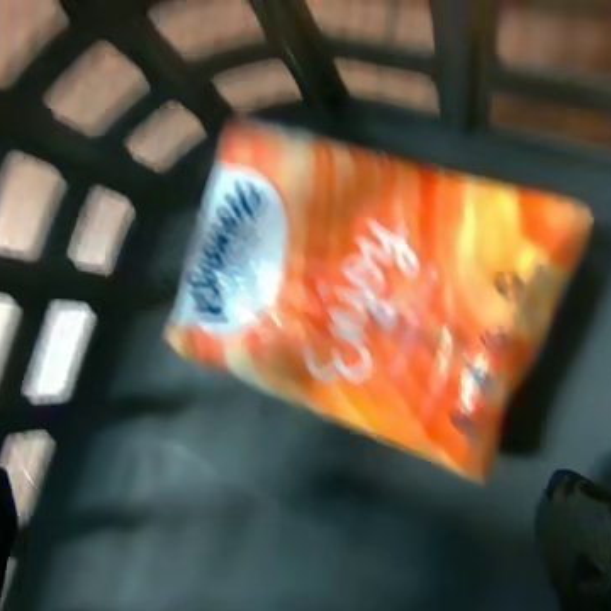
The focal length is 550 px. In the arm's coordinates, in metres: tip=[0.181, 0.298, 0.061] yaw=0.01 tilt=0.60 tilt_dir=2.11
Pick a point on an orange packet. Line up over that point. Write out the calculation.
Orange packet: pixel (379, 265)
Spot straight below the gripper: (323, 452)
Gap right in the picture: about 0.017 m
Gap up in the picture: about 0.042 m
Picture right, in the arm's axes = (cos(yaw), sin(yaw)) = (cos(0.01), sin(0.01)) = (1.000, 0.010)
Picture up, in the arm's axes = (-sin(yaw), cos(yaw)) = (-0.010, 1.000)
Move = gap right * picture right + gap up * picture up = 0.017 * (1.000, 0.010) + 0.042 * (-0.010, 1.000) = (0.017, 0.042) m
Target = tip + move = (0.181, 0.298) + (0.017, 0.042) = (0.198, 0.340) m
Length of the move = sqrt(0.017^2 + 0.042^2) = 0.045 m
Already lined up (within 0.02 m)? 0.045 >= 0.02, so no
